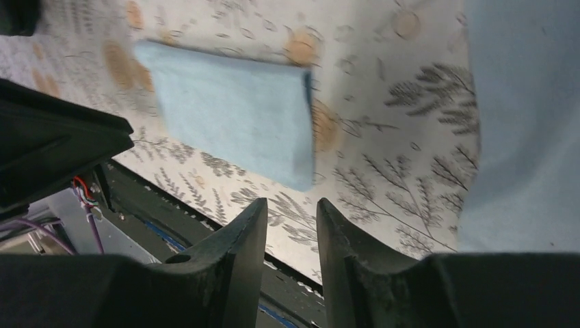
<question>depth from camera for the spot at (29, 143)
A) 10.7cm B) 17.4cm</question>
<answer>B</answer>
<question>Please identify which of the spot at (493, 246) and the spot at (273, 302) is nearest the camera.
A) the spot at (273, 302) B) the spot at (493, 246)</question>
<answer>B</answer>
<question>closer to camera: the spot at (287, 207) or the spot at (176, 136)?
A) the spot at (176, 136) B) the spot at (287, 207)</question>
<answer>B</answer>
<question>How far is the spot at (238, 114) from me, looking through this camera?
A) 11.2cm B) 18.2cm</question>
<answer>B</answer>
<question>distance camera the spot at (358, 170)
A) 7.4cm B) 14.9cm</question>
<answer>B</answer>
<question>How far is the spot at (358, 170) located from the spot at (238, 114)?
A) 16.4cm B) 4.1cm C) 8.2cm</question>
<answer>C</answer>
